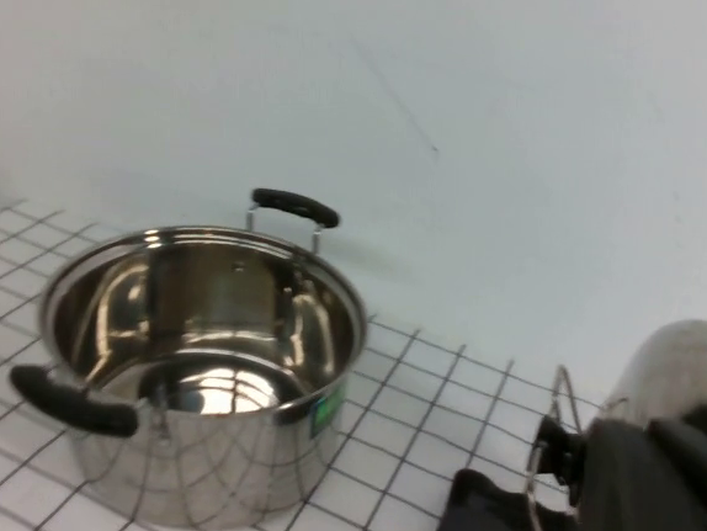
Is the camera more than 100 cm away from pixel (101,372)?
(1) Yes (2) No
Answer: (2) No
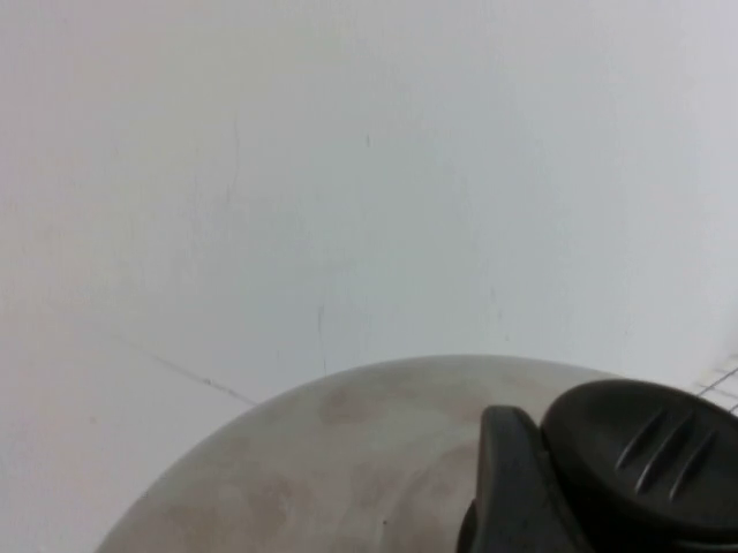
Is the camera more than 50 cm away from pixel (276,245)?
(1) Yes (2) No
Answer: (2) No
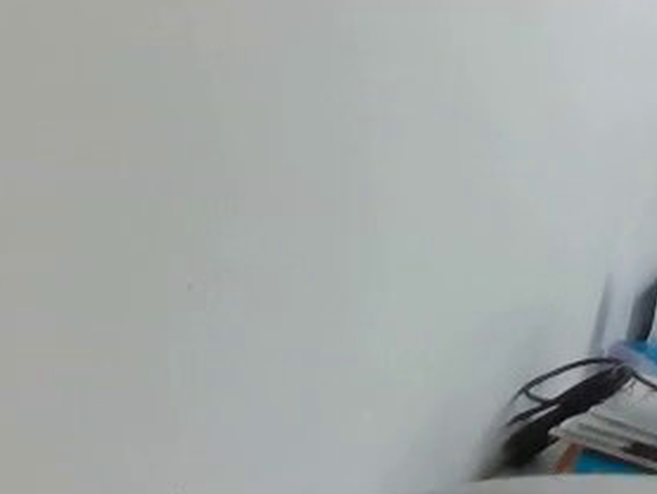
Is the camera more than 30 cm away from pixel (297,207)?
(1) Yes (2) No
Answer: (1) Yes
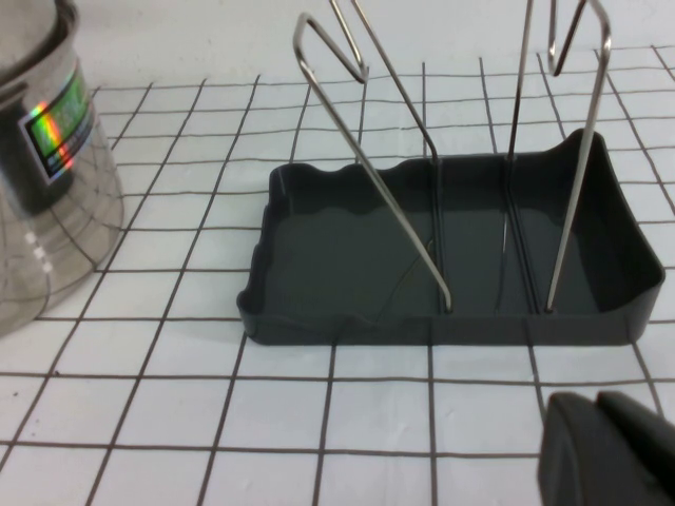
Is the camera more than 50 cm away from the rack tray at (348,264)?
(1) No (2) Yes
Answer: (1) No
